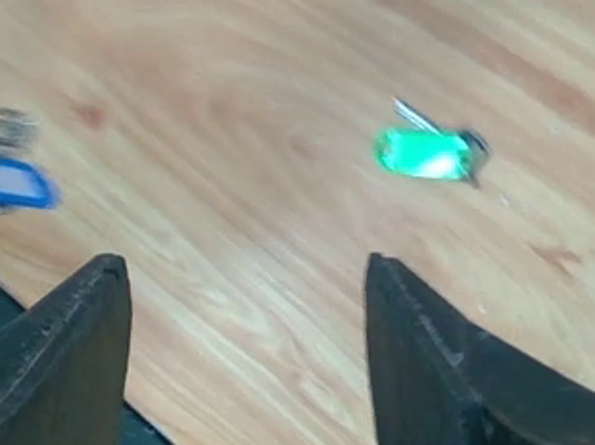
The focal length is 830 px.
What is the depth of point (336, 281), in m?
0.43
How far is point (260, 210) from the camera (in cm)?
44.2
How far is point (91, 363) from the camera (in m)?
0.11
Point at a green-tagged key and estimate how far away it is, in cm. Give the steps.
Location: (425, 154)
Edge pixels: (382, 131), (478, 171)
Apparent size = sqrt((478 - 382)^2 + (171 - 131)^2) = 104 px
Real size ≈ 5.1 cm
Depth = focal length * real size / apparent size = 830 * 5.1 / 104 = 40.7 cm
